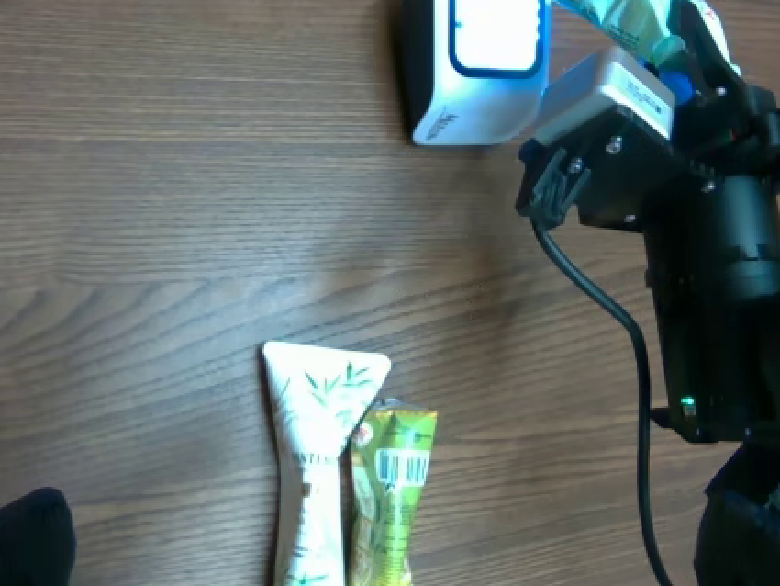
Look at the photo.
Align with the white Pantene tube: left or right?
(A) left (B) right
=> A
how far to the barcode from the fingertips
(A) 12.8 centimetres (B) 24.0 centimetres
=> B
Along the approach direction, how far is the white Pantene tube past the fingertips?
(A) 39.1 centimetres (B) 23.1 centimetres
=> B
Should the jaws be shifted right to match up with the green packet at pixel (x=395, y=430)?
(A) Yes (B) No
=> A
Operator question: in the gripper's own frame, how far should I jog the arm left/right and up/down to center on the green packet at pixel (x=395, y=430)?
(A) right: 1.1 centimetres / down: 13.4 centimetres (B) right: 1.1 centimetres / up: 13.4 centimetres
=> A
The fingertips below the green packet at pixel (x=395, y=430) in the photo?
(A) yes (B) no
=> A
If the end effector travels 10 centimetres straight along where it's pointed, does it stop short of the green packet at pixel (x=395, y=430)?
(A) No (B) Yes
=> B
